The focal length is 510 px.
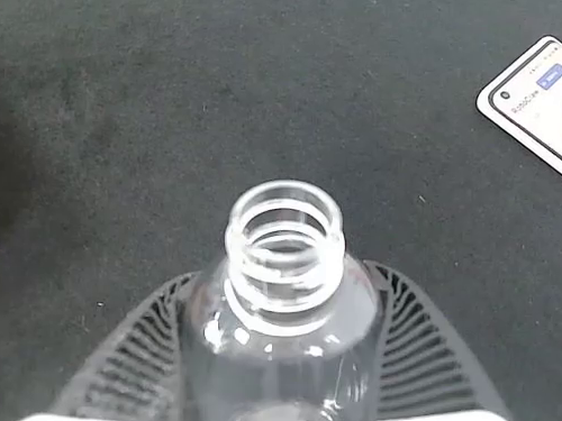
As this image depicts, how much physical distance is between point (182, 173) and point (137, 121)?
0.117 ft

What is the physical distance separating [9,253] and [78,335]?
4.6cm

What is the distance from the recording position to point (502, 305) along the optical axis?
0.719 feet

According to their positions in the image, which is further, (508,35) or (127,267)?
(508,35)

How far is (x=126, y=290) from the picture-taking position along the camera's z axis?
8.33 inches

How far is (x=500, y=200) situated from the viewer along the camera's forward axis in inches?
9.46

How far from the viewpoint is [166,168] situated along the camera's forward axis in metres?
0.23

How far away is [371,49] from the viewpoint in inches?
10.83

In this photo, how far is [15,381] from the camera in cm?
19.7

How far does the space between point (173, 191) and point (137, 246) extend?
2.9cm

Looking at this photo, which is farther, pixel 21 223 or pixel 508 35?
pixel 508 35

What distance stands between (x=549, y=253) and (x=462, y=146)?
2.52 inches

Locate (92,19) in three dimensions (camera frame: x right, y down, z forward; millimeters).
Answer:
(-100, -102, 273)

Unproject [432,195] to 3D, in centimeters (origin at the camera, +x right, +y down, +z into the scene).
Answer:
(7.2, -0.7, 23.9)

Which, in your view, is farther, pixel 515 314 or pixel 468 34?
pixel 468 34

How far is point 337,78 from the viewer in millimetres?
264

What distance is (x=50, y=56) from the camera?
260 mm
